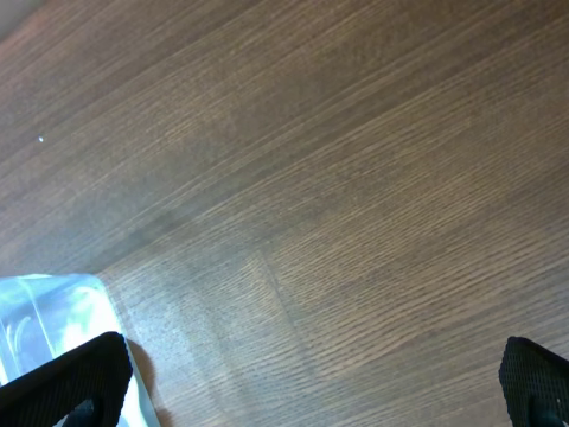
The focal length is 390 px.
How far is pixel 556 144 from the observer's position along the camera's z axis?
0.220 meters

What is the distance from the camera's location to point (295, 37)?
0.906 ft

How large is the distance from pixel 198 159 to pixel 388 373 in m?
0.202

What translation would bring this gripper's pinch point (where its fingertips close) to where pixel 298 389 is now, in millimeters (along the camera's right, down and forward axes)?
(2, 86, 168)

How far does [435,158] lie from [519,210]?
0.197 feet

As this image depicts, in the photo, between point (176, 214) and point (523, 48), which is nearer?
point (523, 48)

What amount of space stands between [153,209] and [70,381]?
0.785ft

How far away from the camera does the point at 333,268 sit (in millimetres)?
259

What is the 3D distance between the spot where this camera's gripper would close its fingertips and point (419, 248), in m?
0.168

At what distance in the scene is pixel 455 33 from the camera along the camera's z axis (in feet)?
0.793

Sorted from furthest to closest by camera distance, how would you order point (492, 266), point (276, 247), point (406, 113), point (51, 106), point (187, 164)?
point (51, 106) → point (187, 164) → point (276, 247) → point (406, 113) → point (492, 266)

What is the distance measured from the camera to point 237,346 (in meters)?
0.278

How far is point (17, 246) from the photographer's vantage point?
34.5 cm

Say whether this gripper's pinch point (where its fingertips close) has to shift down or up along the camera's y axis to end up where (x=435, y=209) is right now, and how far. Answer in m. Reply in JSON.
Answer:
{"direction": "up", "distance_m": 0.037}

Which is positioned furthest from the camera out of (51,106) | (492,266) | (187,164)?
(51,106)

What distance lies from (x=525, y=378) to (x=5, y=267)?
0.396m

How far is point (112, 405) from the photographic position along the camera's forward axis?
0.091m

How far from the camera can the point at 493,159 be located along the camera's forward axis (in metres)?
0.231

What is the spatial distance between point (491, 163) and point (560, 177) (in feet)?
0.131

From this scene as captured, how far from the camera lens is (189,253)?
29.4cm

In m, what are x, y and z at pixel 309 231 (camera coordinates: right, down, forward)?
(0.018, 0.013, 0.265)

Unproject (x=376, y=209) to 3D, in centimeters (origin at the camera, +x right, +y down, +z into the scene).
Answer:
(6.1, -0.3, 25.2)

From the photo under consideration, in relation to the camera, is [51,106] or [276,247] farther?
[51,106]

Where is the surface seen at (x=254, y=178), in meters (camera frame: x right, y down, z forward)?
(-0.021, -0.025, 0.280)

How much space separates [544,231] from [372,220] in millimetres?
104

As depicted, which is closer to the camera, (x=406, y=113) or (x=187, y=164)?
(x=406, y=113)

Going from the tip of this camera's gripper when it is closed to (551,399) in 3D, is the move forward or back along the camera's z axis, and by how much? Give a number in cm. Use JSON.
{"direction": "back", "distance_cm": 2.3}
